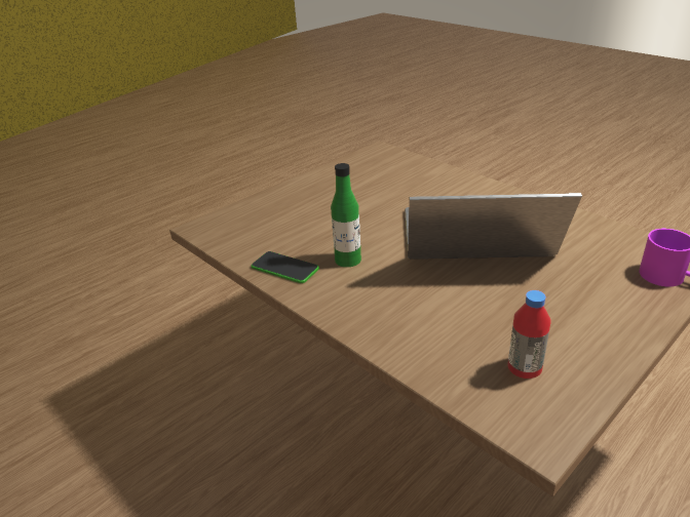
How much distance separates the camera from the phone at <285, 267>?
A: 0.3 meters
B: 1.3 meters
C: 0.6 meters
B: 1.3 meters
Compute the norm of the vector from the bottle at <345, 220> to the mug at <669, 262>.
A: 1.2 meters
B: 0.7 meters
B: 0.7 meters
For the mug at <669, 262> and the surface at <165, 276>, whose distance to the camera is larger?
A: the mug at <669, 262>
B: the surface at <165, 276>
B: the surface at <165, 276>
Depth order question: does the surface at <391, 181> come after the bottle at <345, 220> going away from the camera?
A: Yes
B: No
A: Yes
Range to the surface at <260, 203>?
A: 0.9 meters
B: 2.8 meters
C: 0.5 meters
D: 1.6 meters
D: 1.6 meters
